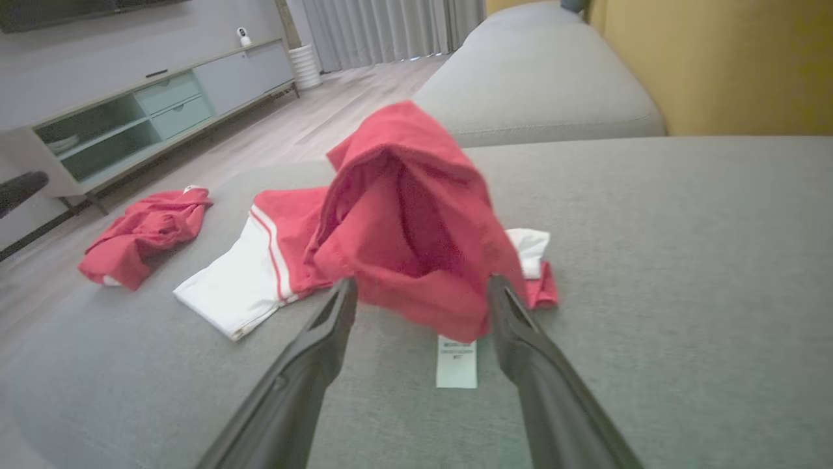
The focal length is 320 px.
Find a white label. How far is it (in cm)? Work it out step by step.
Pixel: (455, 352)
Endpoints: (438, 361), (476, 362)
Size in the image = sqrt((476 - 438)^2 + (362 - 361)^2) = 38 px
Real size: about 2.5 cm
Depth = focal length * real size / size in the image = 320 * 2.5 / 38 = 21.1 cm
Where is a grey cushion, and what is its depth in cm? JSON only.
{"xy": [686, 220], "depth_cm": 25.4}
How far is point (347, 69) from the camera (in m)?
3.790
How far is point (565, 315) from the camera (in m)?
0.215
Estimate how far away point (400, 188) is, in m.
0.178
